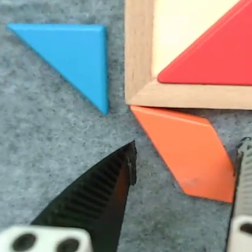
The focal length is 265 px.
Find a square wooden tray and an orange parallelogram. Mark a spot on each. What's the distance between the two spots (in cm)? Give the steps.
Square wooden tray: pixel (138, 39), depth ≈ 9.6 cm
Orange parallelogram: pixel (189, 149), depth ≈ 11.3 cm
Gap across the image ≈ 4.7 cm
Depth gap = 11.3 - 9.6 = 1.7 cm
Straight-line distance = √(gap across the image² + depth gap²) = √(4.7² + 1.7²) = 5.0 cm
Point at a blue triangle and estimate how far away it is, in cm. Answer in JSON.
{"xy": [71, 57], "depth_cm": 9.8}
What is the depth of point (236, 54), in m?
0.10
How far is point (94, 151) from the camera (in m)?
0.12
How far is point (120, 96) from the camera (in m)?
0.11
